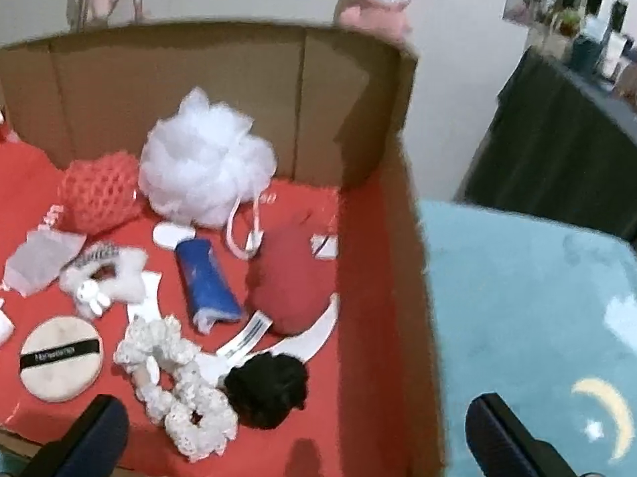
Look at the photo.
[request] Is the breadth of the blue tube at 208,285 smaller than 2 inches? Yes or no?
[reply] yes
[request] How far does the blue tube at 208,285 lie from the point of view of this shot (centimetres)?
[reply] I'd estimate 24.3 centimetres.
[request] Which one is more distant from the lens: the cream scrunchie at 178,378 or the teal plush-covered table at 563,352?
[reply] The teal plush-covered table is more distant.
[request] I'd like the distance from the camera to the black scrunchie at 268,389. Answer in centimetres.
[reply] 18.4 centimetres, roughly.
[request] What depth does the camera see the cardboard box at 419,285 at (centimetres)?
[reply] It's about 18.8 centimetres away.
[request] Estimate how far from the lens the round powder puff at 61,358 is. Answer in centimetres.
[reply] Its depth is about 20.3 centimetres.
